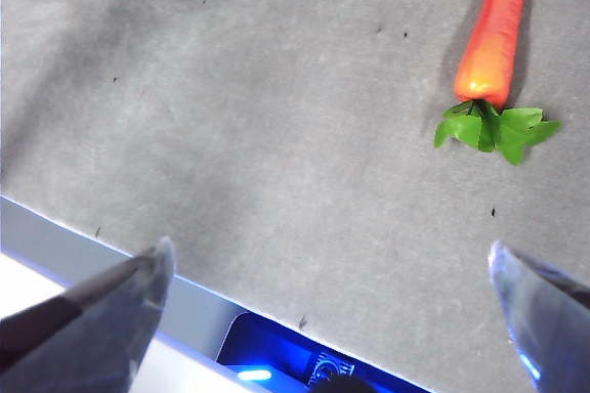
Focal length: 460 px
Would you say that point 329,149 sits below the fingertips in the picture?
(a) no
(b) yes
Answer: a
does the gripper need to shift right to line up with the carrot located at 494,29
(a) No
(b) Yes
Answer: b
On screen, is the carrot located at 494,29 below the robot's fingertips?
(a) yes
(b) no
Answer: b
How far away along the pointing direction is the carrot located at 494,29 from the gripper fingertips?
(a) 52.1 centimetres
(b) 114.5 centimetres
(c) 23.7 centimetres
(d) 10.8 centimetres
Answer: c
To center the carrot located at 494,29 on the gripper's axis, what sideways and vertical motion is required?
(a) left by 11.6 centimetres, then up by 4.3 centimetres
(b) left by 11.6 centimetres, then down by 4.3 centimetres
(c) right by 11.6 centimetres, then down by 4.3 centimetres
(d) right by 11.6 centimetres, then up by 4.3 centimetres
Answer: d
